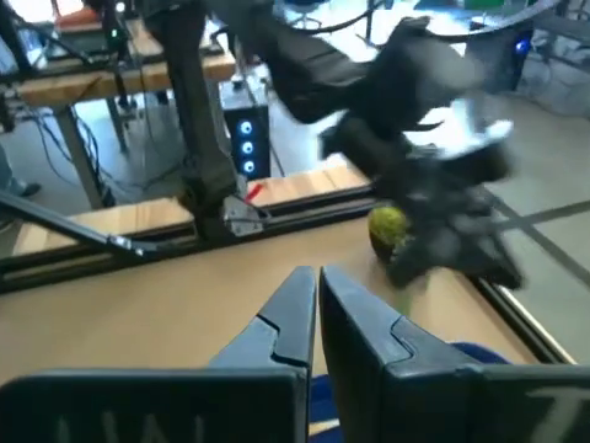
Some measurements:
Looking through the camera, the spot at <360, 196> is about 0.85 m away.
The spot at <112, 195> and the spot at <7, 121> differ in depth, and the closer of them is the spot at <7, 121>.
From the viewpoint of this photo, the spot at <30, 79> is 1.70 m away.
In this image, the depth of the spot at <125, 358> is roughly 0.56 m.
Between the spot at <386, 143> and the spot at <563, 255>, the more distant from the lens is the spot at <563, 255>.
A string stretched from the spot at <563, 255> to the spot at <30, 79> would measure 2.71 m.
